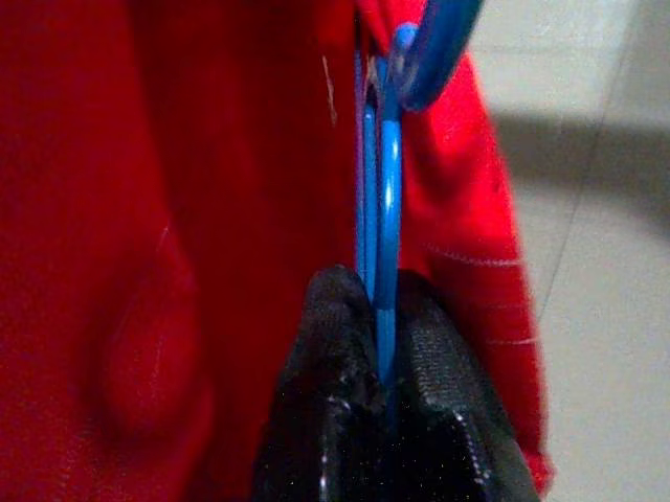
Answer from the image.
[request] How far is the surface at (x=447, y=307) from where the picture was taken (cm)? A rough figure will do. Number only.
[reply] 9
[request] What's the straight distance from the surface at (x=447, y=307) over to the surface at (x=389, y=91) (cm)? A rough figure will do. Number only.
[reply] 4
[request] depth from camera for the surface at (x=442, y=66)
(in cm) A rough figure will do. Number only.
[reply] 6
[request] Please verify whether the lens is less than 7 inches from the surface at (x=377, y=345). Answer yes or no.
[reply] yes
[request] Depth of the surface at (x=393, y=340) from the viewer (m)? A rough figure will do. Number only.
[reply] 0.07
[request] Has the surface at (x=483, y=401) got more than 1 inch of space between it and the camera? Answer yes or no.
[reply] yes
